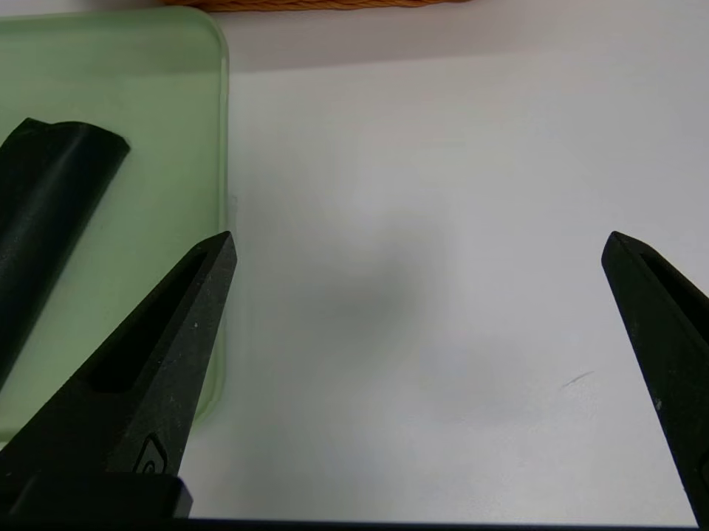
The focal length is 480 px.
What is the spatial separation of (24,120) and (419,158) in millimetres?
249

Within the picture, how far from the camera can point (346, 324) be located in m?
0.280

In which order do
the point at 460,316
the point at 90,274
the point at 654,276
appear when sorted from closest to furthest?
1. the point at 654,276
2. the point at 460,316
3. the point at 90,274

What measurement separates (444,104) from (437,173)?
4.8 centimetres

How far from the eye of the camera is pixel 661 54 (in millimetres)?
300

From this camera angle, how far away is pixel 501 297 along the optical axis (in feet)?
0.907

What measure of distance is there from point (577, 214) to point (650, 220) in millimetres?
44

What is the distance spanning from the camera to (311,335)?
28.1cm

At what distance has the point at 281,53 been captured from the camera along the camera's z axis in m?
0.321

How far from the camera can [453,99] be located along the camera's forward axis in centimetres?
30.5

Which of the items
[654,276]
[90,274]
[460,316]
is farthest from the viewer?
[90,274]

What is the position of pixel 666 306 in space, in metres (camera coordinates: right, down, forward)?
(0.055, 0.007, 0.081)

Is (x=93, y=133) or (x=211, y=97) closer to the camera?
(x=93, y=133)

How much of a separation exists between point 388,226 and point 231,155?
0.361 feet

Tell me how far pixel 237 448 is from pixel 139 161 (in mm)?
187

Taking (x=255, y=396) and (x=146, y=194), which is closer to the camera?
(x=255, y=396)

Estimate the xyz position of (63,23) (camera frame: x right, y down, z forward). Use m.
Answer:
(-0.196, -0.163, 0.331)

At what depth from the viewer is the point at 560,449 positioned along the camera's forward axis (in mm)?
257

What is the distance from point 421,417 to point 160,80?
0.887 ft

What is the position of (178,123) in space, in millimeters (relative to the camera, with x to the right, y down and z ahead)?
(-113, -91, 313)

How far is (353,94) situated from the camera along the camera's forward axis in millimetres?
311

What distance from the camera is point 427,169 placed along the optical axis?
0.296 m
